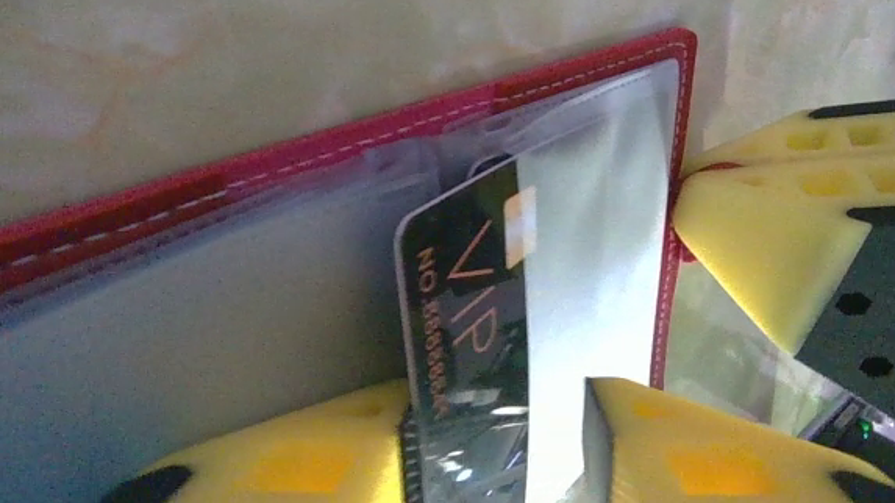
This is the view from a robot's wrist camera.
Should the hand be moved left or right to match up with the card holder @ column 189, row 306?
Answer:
left
